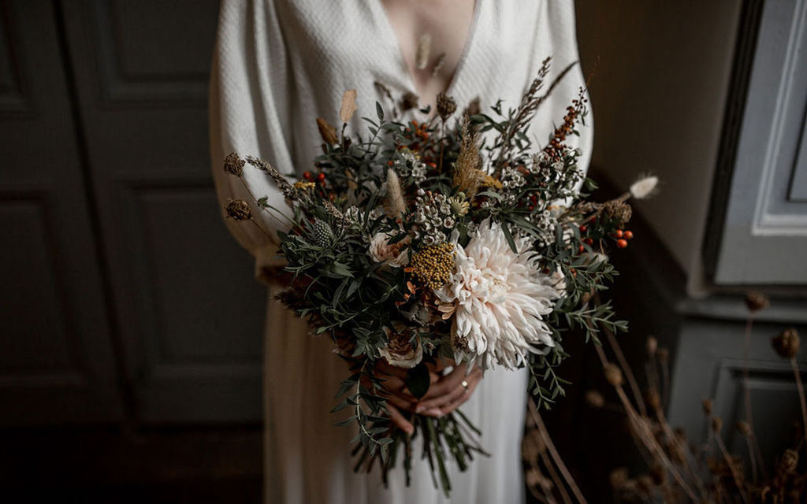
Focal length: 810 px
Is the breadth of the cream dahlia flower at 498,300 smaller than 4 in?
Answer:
no
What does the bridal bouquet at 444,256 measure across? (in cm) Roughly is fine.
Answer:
41 cm
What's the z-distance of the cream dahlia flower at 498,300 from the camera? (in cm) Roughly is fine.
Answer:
88 cm
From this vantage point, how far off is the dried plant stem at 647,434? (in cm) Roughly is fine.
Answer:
124 cm
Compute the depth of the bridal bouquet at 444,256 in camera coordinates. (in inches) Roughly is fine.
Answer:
34 in
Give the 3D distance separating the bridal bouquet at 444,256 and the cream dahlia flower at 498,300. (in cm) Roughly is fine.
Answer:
8 cm
